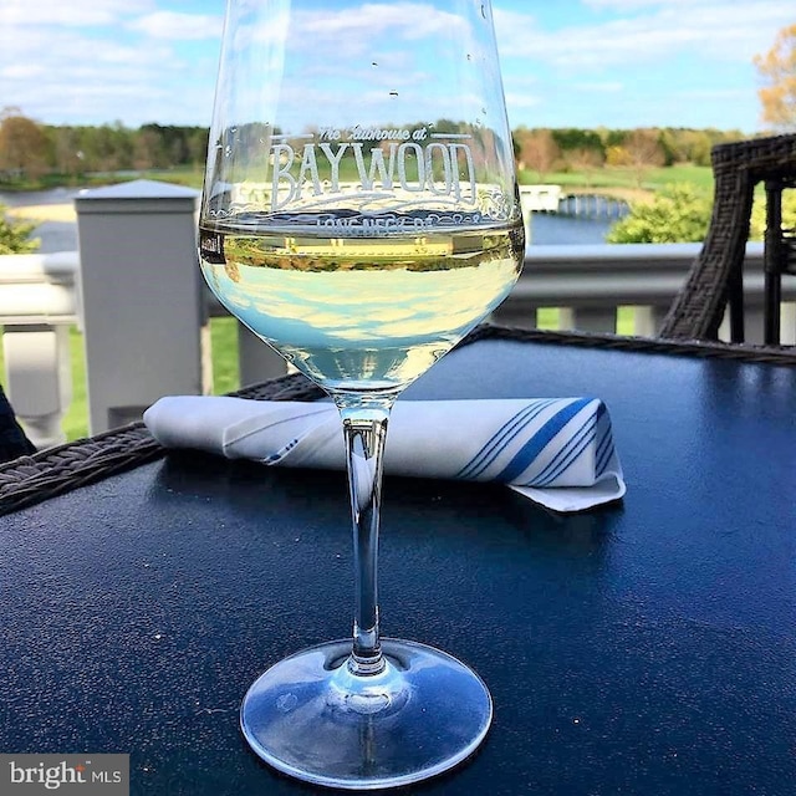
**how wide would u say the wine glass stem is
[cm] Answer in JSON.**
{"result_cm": 0.9}

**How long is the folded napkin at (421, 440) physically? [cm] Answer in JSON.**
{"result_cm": 20.2}

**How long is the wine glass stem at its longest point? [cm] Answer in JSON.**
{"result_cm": 9.2}

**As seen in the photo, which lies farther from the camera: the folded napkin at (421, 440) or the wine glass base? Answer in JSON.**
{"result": "folded napkin"}

